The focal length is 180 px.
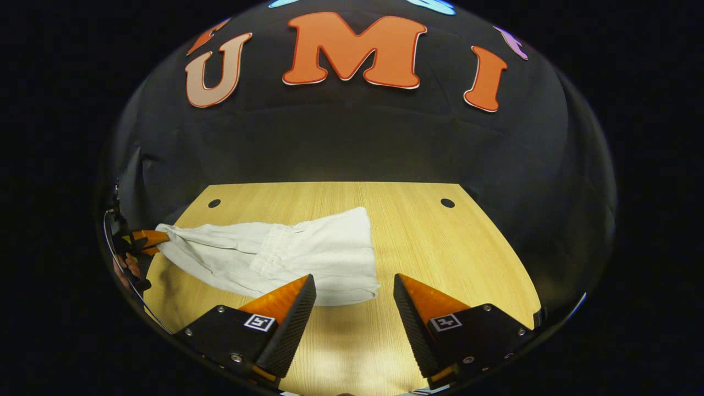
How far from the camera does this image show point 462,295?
0.931 ft

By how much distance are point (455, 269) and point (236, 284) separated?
1.619 feet

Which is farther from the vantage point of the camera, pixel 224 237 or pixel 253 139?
pixel 253 139

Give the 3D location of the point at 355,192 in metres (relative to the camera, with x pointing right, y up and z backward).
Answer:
(0.008, 0.039, -0.616)

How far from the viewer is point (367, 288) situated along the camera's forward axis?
0.30m

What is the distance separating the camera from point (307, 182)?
2.194 ft

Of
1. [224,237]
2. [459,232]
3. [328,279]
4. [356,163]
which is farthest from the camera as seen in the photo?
[356,163]

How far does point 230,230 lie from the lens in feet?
1.30

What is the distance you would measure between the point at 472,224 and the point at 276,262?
1.869 feet

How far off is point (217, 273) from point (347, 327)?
0.30 m

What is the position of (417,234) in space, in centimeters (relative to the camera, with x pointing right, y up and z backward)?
(17.6, -9.8, -45.3)

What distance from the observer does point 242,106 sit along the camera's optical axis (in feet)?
1.23

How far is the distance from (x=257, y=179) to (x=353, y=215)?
44.8 cm

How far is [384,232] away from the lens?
1.502 ft

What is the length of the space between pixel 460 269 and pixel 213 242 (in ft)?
2.05

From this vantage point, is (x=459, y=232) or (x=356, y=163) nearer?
(x=459, y=232)

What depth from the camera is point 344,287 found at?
29.2 centimetres

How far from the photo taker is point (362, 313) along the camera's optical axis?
0.27 m

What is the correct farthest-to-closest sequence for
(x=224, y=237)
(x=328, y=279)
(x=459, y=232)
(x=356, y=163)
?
(x=356, y=163) > (x=459, y=232) > (x=224, y=237) > (x=328, y=279)

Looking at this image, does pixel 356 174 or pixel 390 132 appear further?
pixel 356 174

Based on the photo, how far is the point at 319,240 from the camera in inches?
14.49

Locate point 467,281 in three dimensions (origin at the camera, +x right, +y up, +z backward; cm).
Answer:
(26.8, -21.0, -31.2)

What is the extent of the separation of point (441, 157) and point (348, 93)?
39.6cm
